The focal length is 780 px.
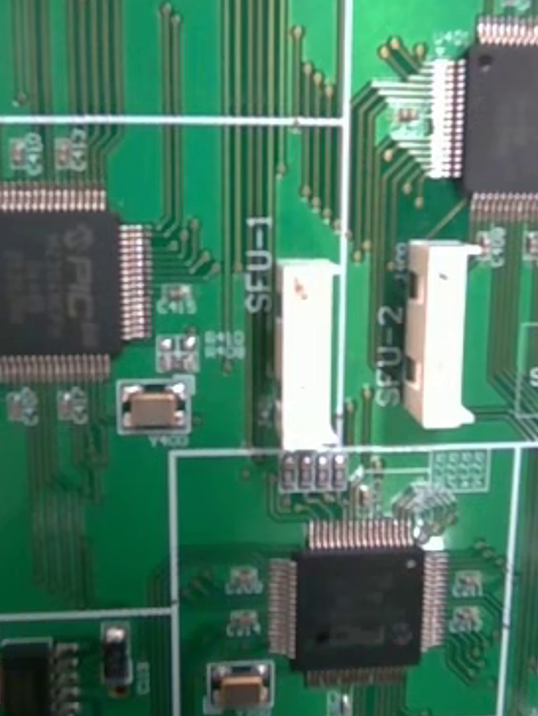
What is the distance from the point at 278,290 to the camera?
0.055 meters

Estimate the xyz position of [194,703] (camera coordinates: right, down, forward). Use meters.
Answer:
(-0.006, 0.027, 0.062)

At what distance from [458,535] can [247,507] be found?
0.017m

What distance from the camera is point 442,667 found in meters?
0.063

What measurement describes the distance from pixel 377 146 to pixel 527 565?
0.035 meters

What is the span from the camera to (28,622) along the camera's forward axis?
59mm

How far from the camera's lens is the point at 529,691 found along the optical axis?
64 mm

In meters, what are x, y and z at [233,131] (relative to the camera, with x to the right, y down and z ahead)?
(-0.002, -0.016, 0.053)

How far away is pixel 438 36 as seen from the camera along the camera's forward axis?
5.3cm

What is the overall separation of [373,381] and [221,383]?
1.1 centimetres

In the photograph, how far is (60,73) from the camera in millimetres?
51

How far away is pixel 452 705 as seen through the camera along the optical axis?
64mm

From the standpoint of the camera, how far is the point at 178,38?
5.1cm

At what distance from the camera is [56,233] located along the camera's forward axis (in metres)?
0.053

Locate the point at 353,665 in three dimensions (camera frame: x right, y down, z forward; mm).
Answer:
(7, 24, 62)

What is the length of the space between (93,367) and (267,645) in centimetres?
2.6

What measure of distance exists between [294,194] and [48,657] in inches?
1.55
